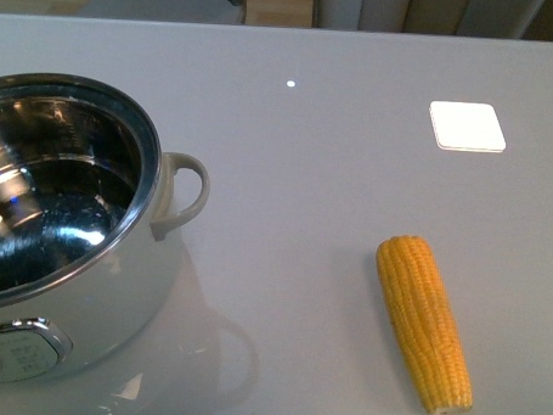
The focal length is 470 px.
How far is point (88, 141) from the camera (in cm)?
43.7
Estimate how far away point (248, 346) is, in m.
0.430
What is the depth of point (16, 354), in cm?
32.4
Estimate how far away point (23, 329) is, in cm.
31.6
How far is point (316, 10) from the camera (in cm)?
108.2
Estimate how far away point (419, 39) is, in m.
1.094
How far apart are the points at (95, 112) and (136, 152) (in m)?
0.072
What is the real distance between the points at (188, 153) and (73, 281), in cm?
14.6
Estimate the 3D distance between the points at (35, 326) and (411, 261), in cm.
30.9
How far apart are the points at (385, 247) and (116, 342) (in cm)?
25.3
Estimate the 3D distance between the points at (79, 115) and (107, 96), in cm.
3.8
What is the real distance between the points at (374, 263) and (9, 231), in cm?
35.5
